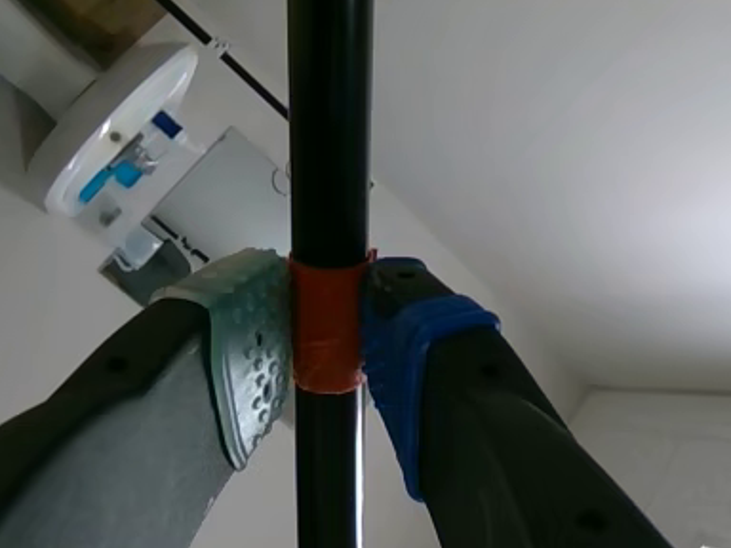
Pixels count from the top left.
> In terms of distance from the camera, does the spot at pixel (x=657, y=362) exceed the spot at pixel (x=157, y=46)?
Yes.
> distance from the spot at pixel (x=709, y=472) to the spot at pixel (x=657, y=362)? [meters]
0.40
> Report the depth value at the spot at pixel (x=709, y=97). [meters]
1.44
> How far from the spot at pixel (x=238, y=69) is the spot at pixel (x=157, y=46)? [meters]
0.54
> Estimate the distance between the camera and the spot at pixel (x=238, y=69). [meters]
1.50
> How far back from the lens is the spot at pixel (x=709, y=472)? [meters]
2.12
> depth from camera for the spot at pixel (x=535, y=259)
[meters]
2.34
